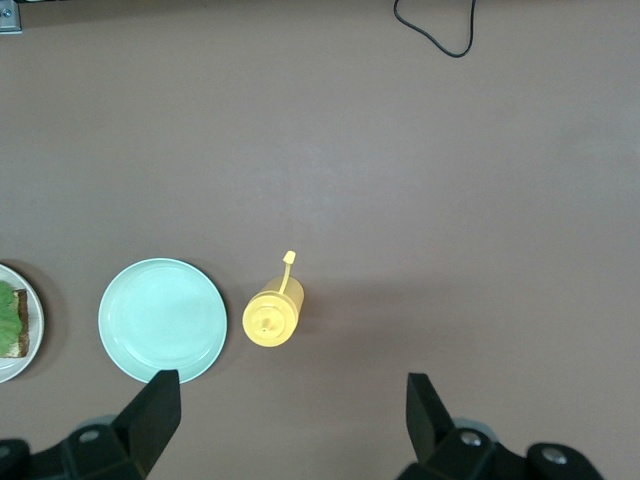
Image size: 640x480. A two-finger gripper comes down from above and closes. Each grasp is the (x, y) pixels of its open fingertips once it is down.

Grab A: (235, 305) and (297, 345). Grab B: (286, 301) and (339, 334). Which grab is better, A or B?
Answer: A

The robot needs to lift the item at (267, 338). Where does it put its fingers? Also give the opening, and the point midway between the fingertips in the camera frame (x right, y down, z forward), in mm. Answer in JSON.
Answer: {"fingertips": [[243, 292], [304, 333]], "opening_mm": 88, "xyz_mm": [-58, 85, 463]}

